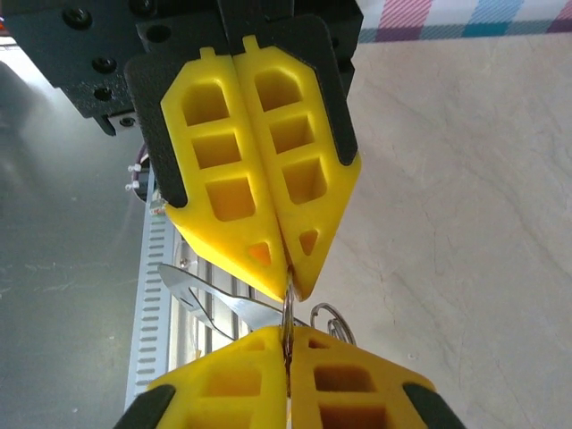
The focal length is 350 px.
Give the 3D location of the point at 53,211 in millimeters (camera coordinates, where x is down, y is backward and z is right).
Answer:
(-6, -452, -296)

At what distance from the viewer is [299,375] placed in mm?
67

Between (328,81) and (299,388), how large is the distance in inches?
2.81

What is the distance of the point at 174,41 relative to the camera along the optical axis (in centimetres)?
8.9

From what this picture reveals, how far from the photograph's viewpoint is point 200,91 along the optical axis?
0.286ft

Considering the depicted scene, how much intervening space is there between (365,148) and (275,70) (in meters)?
0.44

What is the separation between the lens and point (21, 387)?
357mm

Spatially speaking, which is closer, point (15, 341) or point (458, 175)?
point (15, 341)

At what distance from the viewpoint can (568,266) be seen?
42.5 cm

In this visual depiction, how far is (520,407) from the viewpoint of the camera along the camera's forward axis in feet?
1.16

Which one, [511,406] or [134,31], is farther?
[511,406]

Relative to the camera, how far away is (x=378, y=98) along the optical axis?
1.811 feet

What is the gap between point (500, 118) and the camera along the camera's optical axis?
536mm

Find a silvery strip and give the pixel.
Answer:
(211, 294)

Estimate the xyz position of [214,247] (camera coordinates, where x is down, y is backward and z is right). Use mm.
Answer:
(7, -84, -16)

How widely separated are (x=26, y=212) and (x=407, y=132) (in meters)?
0.54

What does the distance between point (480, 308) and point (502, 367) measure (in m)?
0.06

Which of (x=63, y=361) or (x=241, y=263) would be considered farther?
(x=63, y=361)
